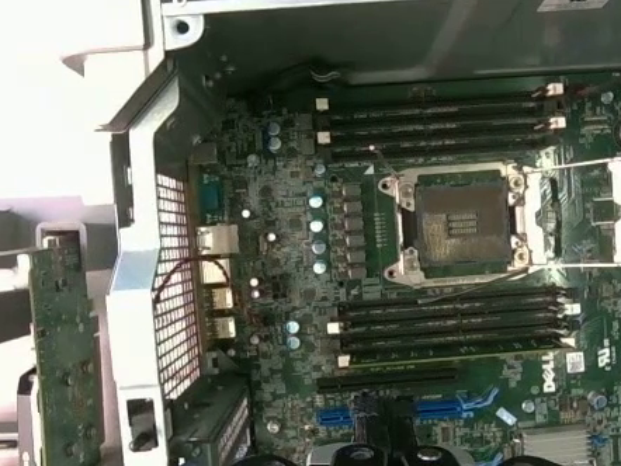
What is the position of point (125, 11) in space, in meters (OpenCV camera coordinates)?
(-0.066, -0.079, 0.206)

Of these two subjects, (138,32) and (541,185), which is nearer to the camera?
(138,32)

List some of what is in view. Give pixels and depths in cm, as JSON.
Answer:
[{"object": "motherboard", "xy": [467, 258], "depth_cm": 34.3}, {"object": "gpu", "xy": [62, 371], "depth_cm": 31.6}]

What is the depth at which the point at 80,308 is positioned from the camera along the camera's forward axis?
1.112 ft

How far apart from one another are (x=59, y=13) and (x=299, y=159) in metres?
0.168

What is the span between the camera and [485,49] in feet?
0.965

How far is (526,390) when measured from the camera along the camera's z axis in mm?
342

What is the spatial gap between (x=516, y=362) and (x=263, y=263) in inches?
6.83

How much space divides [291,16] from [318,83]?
122 mm

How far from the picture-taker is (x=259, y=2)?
0.206m

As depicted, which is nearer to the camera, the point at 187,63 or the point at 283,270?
the point at 187,63

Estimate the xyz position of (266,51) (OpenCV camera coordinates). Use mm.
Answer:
(-21, -88, 273)

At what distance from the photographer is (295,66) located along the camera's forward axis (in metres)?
0.307

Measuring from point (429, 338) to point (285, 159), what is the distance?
14.5 centimetres

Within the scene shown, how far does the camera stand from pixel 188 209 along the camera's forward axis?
1.052 ft

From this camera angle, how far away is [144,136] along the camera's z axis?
0.222m

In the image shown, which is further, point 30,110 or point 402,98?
point 30,110

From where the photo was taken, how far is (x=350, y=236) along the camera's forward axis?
0.346 meters
